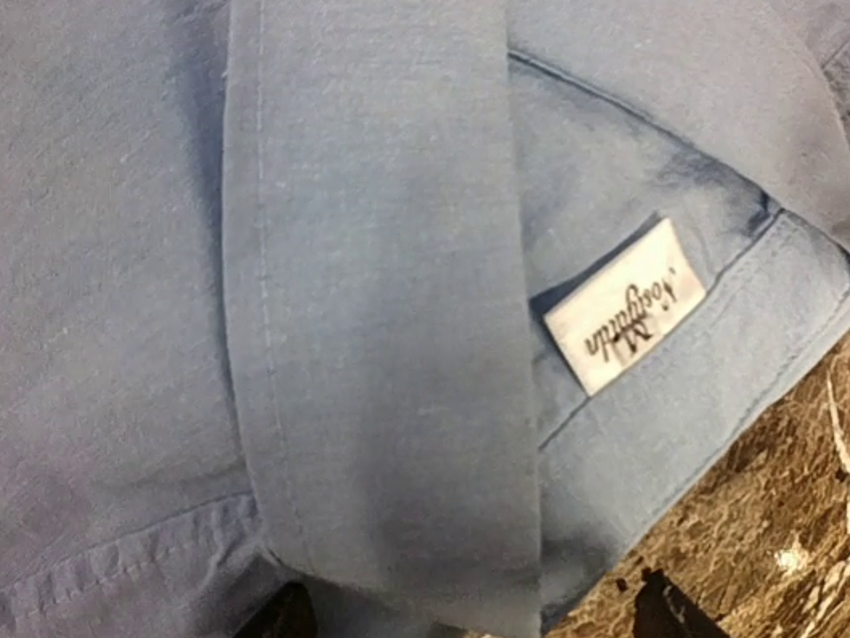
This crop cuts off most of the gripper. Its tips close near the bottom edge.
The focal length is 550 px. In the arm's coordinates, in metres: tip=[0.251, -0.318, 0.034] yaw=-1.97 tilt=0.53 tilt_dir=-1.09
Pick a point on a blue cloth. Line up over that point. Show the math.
Blue cloth: pixel (293, 177)
Spot straight below the gripper: (476, 609)
Error right in the picture ≈ -0.030 m
Error up in the picture ≈ 0.074 m
Picture right, in the arm's axes = (cos(yaw), sin(yaw)) = (cos(-1.97), sin(-1.97)) = (-0.389, -0.921)
Picture up, in the arm's axes = (-sin(yaw), cos(yaw)) = (0.921, -0.389)
Move = error right × picture right + error up × picture up = -0.030 × (-0.389, -0.921) + 0.074 × (0.921, -0.389) = (0.080, -0.001) m
New position = tip + move = (0.251, -0.318) + (0.080, -0.001) = (0.331, -0.319) m
Distance to move = √(0.080² + (-0.001)²) = 0.080 m
Already lined up (within 0.02 m)? 0.080 ≥ 0.02, so no
